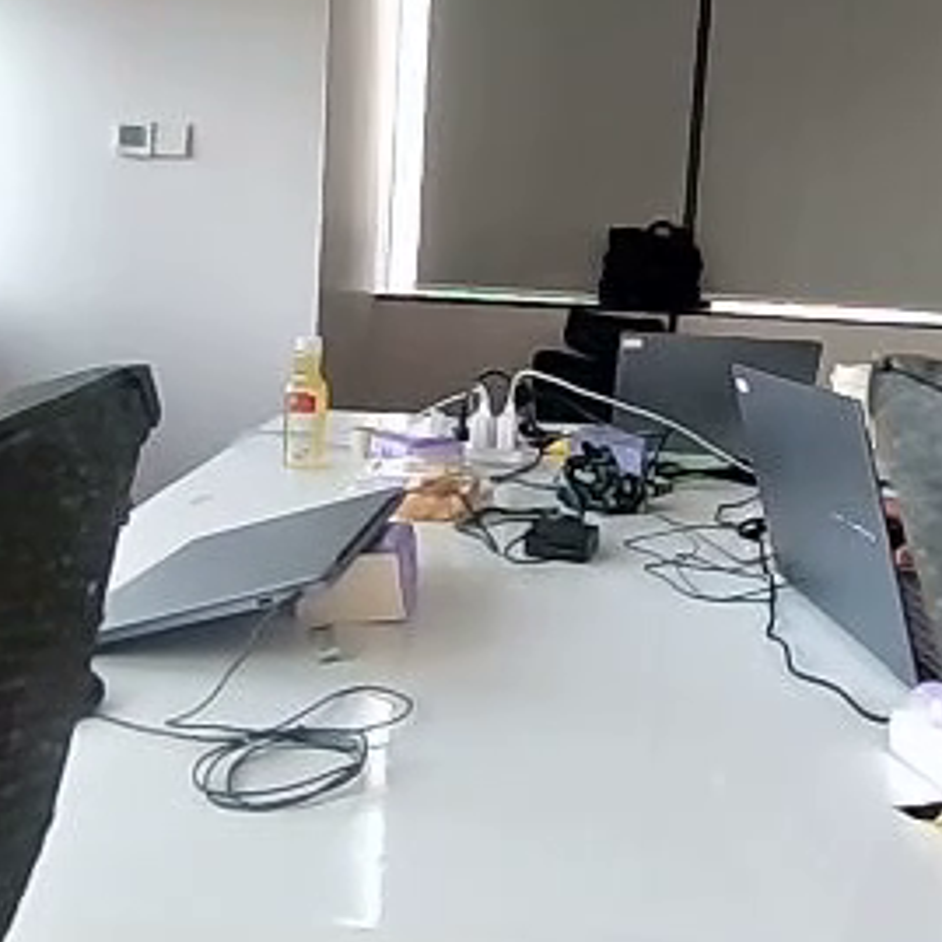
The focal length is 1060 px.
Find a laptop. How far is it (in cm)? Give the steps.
Pixel: (807, 428)
Opposite edges: (785, 378), (873, 655)
Apparent size = √((873 - 785)² + (655 - 378)²) = 291 px
Actual size ≈ 25.0 cm
Depth = focal length × actual size / apparent size = 1060 × 25.0 / 291 = 91.1 cm
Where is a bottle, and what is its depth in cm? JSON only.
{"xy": [309, 393], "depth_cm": 153.8}
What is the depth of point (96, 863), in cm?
54.3
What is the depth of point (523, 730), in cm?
72.3
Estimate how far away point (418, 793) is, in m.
0.630
